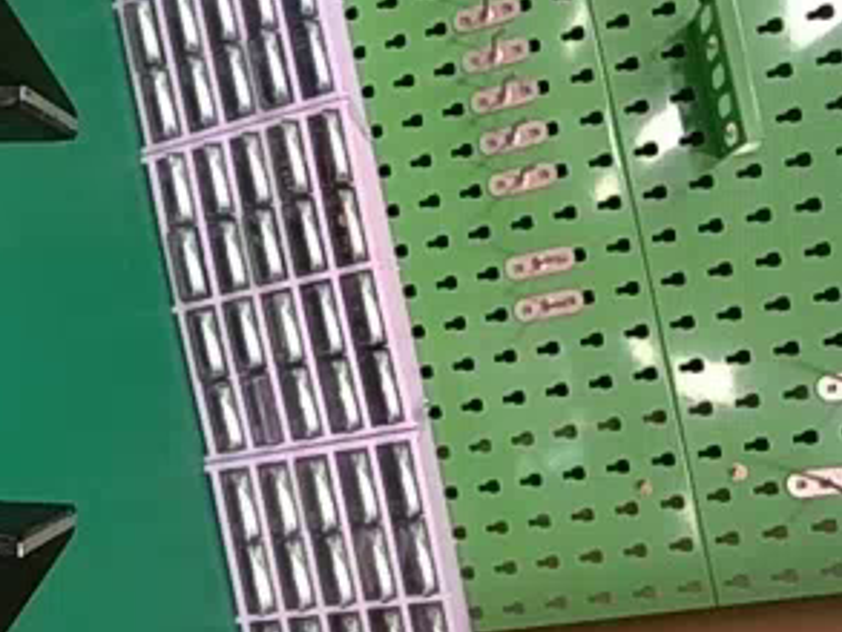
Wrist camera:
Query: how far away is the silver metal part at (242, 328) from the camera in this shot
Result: 63.7 cm or so.
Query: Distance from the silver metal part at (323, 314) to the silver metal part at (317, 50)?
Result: They're about 26.2 cm apart.
